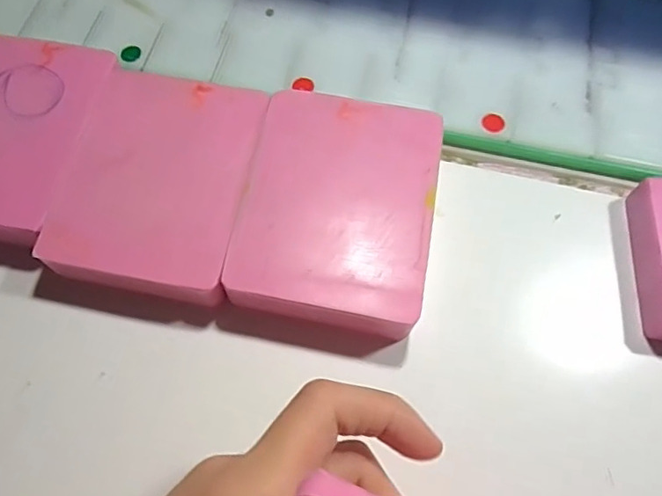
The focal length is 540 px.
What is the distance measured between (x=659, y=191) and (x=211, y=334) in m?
0.20

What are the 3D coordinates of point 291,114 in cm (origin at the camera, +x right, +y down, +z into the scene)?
(-1.8, -6.1, 24.6)

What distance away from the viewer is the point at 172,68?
11.04 inches

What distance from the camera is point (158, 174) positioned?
0.760ft

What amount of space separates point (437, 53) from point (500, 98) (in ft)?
0.14

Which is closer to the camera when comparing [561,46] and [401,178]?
[401,178]

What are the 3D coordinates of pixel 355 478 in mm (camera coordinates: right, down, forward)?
(7, 71, 169)

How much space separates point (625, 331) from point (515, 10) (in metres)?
0.18

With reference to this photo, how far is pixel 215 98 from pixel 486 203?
0.14 m

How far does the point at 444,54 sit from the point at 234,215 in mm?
148

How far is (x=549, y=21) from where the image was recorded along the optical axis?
0.30 metres

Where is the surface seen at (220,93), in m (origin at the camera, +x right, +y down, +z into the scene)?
(-0.052, -0.073, 0.252)

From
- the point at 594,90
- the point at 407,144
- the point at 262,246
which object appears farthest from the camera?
the point at 594,90

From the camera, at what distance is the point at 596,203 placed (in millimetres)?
266

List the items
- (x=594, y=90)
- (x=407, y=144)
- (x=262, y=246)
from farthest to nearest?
(x=594, y=90) > (x=407, y=144) > (x=262, y=246)

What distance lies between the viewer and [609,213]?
0.26m

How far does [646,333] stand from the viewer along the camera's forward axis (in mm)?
239

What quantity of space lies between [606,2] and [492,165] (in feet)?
0.41

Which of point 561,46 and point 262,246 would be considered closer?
point 262,246

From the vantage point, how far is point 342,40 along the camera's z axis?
0.957 ft

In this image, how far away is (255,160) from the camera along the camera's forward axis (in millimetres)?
235

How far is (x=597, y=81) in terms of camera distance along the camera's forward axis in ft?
0.94

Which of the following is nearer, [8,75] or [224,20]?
[8,75]
